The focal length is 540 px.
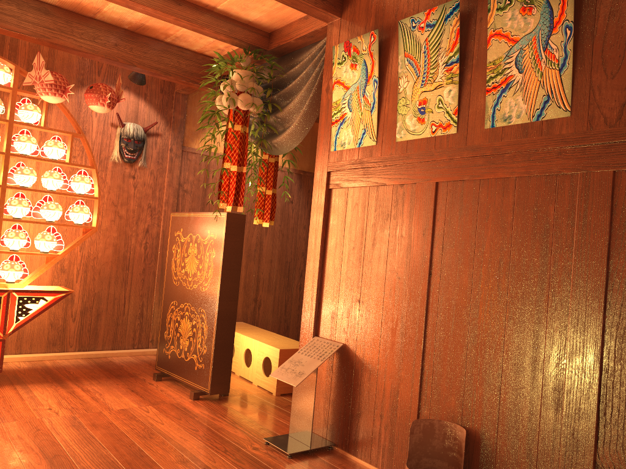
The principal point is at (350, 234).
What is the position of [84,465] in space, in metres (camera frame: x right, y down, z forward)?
(-1.19, 1.03, 2.41)

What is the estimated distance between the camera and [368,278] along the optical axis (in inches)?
110

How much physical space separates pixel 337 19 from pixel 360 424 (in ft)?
7.44

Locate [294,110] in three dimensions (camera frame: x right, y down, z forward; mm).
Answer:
(-369, -817, 3565)

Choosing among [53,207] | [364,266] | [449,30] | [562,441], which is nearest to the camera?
[562,441]

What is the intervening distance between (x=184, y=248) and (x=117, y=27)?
1.66 metres

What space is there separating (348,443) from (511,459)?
975mm

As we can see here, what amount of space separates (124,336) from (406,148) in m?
3.38

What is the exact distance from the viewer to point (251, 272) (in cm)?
557

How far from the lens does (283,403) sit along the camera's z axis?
3.65 metres

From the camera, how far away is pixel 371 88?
285 cm

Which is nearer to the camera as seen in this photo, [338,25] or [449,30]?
[449,30]

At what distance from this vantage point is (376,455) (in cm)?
264

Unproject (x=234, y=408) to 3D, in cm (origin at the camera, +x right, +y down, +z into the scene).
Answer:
(-74, 111, 344)

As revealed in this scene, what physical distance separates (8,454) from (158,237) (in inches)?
105

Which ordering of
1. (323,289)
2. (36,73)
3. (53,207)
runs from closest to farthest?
(323,289) → (36,73) → (53,207)

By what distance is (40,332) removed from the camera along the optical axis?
4.33 metres

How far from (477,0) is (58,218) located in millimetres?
3265

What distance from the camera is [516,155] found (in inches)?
86.0

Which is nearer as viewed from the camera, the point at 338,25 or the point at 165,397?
the point at 338,25

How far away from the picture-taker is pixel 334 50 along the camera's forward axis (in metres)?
3.08

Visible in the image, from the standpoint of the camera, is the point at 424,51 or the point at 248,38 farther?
the point at 248,38

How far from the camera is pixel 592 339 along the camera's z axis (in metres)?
1.89
